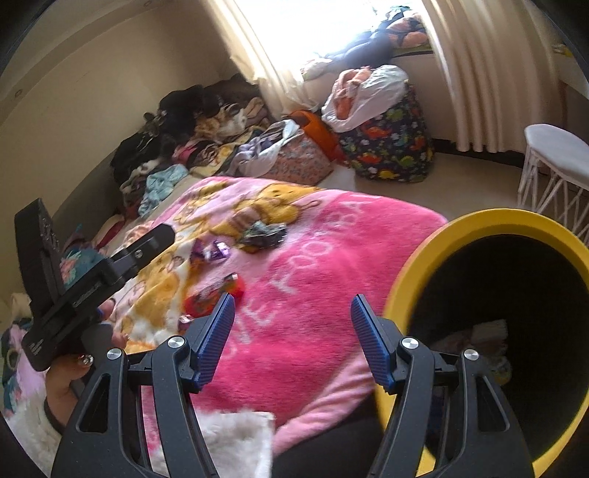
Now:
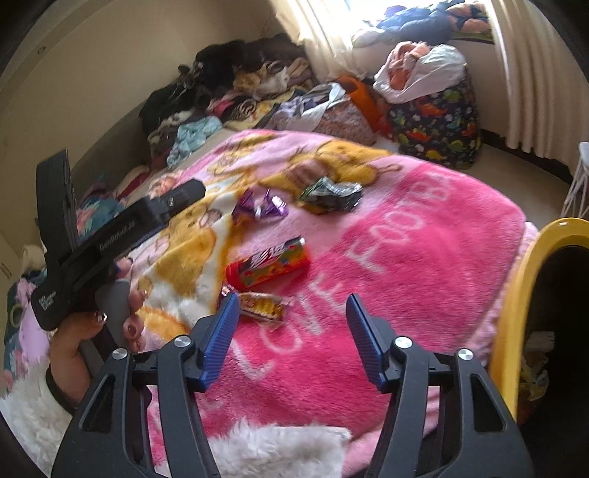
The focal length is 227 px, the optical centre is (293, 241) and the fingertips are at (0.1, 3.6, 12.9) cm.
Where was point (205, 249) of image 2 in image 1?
[171, 290]
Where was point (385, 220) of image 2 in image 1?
[301, 250]
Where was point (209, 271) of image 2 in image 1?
[174, 306]
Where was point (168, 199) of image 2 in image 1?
[135, 252]
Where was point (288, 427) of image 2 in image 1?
[228, 413]
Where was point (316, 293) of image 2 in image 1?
[247, 314]
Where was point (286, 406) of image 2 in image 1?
[226, 397]
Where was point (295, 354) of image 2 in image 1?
[231, 358]
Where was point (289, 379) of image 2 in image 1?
[227, 376]
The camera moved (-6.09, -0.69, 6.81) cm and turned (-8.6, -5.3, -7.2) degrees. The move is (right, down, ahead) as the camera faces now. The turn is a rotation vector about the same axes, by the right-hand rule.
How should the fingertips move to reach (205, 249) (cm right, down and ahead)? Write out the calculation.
Same point in image 1: (171, 290)
Lens distortion: too large to triangulate
Estimated depth ≈ 30.7 cm
Right of the camera ≈ -12.6 cm
Down from the camera ≈ 1.2 cm
Offset = (right, down, depth) − fingertips = (-12.6, 1.2, 30.7) − (0.1, 3.6, 12.9) = (-12.7, -2.4, 17.8) cm
Would the fingertips close on that exact spot? no
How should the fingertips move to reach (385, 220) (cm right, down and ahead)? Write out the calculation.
Same point in image 1: (301, 250)
Lens distortion: too large to triangulate
Estimated depth ≈ 23.6 cm
Right of the camera ≈ 10.2 cm
Down from the camera ≈ -2.4 cm
Offset = (right, down, depth) − fingertips = (10.2, -2.4, 23.6) − (0.1, 3.6, 12.9) = (10.1, -6.0, 10.7) cm
Would the fingertips close on that exact spot? no
